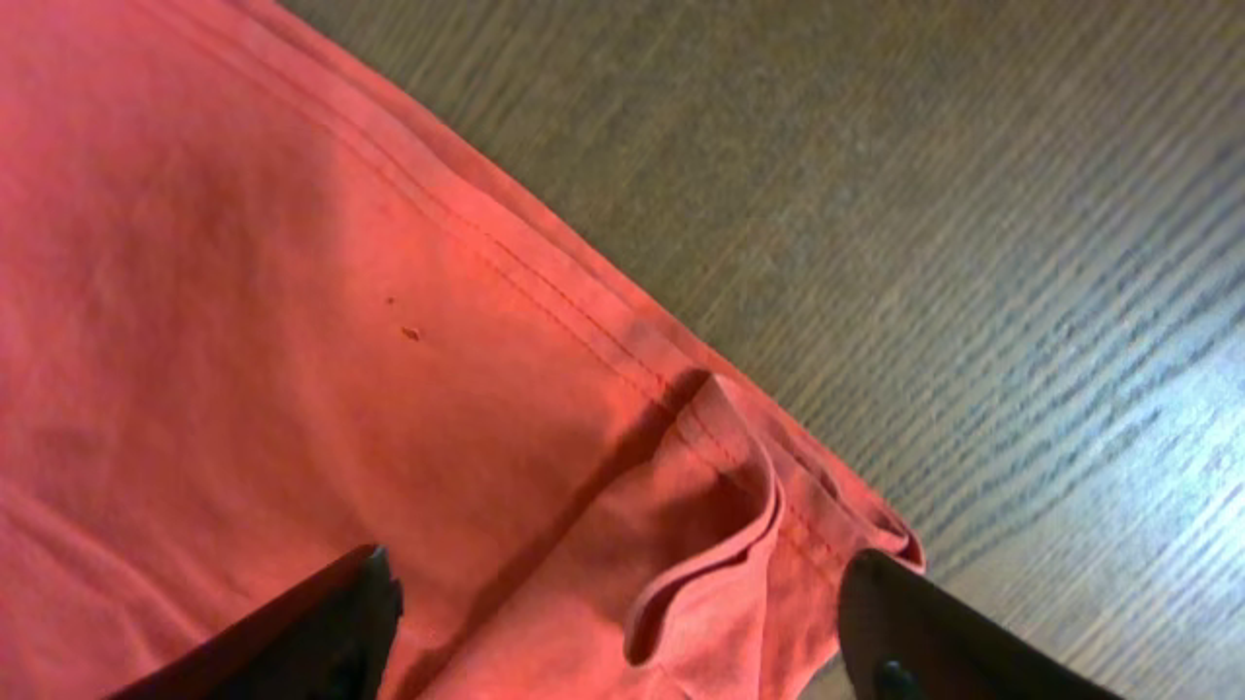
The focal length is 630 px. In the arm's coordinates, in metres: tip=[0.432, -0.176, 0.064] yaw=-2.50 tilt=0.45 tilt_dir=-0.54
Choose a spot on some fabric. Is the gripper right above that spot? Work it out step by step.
Fabric: pixel (335, 360)
Going straight down, the gripper lands at: (664, 483)
Offset right in the image ≈ -0.095 m
Offset up in the image ≈ 0.030 m
Image right, in the arm's axes = (cos(yaw), sin(yaw)) = (cos(-2.50), sin(-2.50)) = (-0.801, -0.598)
Image up, in the arm's axes = (-sin(yaw), cos(yaw)) = (0.598, -0.801)
Move = offset right × image right + offset up × image up = -0.095 × (-0.801, -0.598) + 0.030 × (0.598, -0.801) = (0.094, 0.033) m
Goal = tip + move = (0.432, -0.176) + (0.094, 0.033) = (0.526, -0.143) m
Distance to move = √(0.094² + 0.033²) = 0.100 m
Lined up (within 0.02 m)? 0.100 ≥ 0.02, so no
